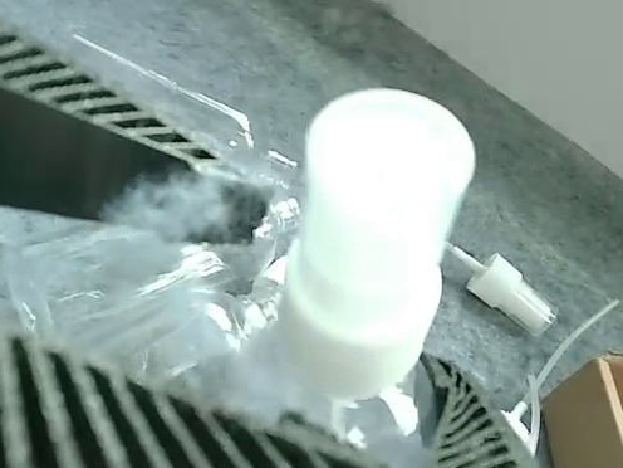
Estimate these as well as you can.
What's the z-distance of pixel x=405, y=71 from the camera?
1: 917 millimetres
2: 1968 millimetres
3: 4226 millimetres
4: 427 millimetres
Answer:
4
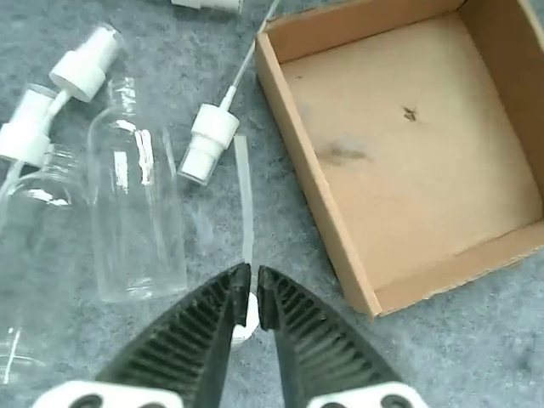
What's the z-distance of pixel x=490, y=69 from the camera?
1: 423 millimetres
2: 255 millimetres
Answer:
2
